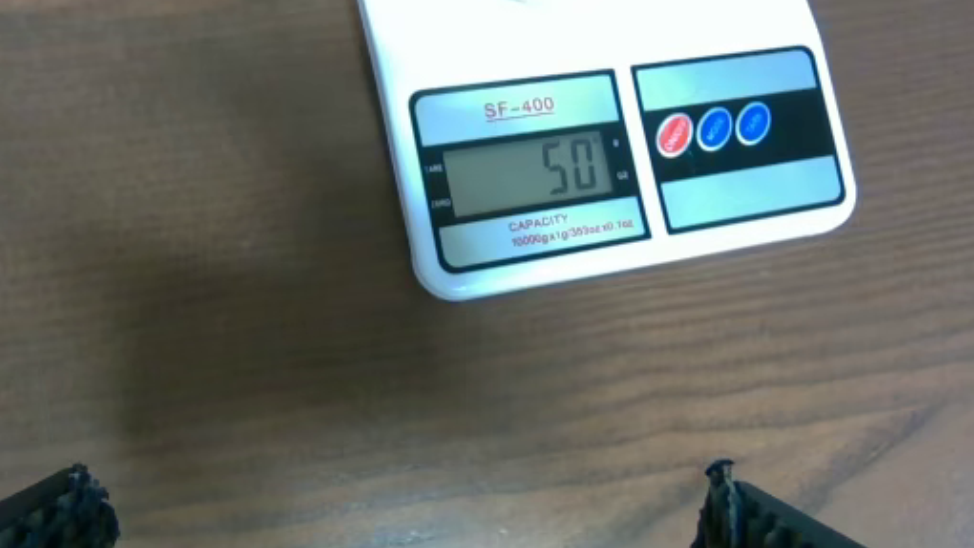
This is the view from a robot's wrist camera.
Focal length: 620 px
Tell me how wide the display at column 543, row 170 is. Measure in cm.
2.0 cm
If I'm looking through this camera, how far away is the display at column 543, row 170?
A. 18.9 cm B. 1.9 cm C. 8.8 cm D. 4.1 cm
A
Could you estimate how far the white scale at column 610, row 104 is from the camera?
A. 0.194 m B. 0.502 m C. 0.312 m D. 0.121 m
A
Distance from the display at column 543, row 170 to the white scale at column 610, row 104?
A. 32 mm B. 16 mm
A
